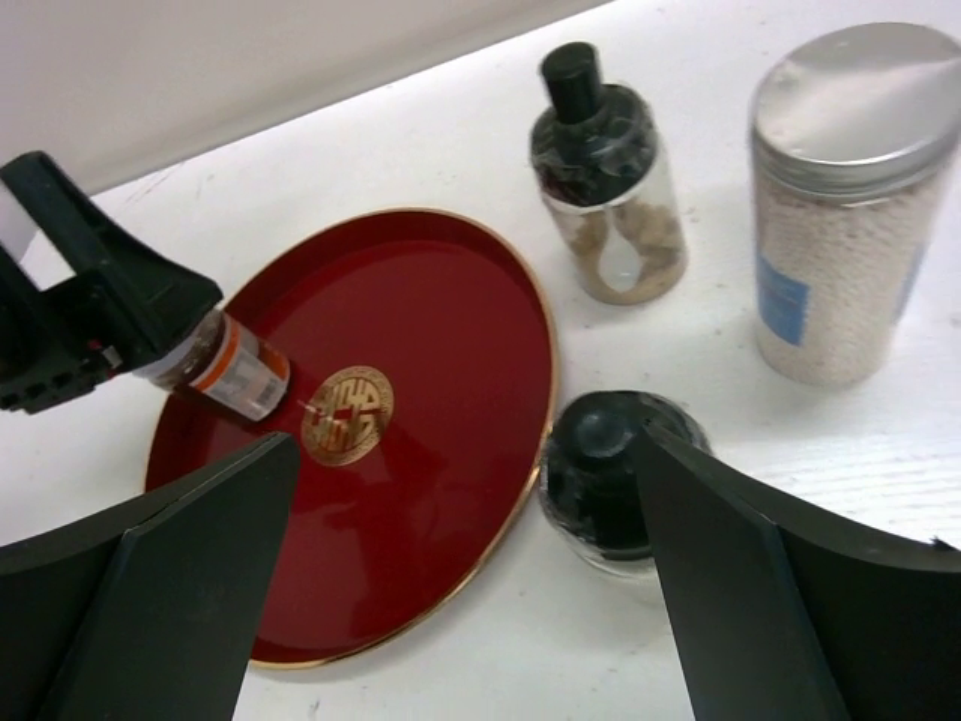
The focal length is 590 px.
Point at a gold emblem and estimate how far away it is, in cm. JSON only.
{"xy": [347, 415], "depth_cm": 38.5}
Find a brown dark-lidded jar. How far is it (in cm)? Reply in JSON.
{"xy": [610, 478], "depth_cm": 16.9}
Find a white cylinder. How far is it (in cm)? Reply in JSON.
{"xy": [849, 211], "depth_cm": 17.8}
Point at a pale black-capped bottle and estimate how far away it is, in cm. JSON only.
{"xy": [605, 173], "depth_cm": 26.2}
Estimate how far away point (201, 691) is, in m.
0.10
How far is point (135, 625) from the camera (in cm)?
8.2
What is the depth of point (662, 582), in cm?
12.7
